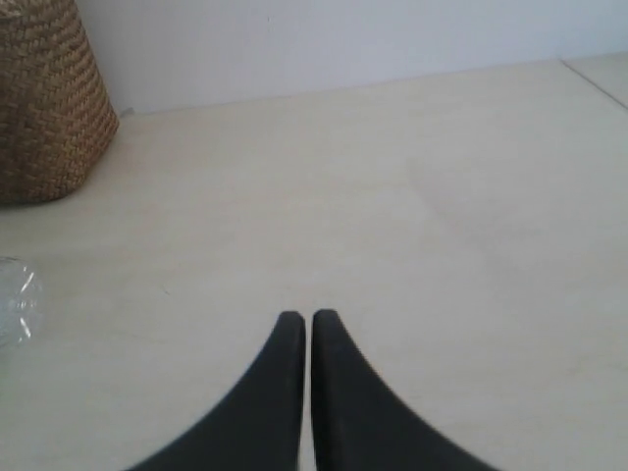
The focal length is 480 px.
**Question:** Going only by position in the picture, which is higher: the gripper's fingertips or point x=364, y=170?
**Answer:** Point x=364, y=170 is higher in the picture.

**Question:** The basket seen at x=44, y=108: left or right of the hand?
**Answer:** To reach the basket seen at x=44, y=108, the hand has to go left.

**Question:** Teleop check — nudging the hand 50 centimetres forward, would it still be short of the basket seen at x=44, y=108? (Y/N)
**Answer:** N

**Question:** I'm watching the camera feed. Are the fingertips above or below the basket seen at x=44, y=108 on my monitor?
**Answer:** In the image, the fingertips are below the basket seen at x=44, y=108.

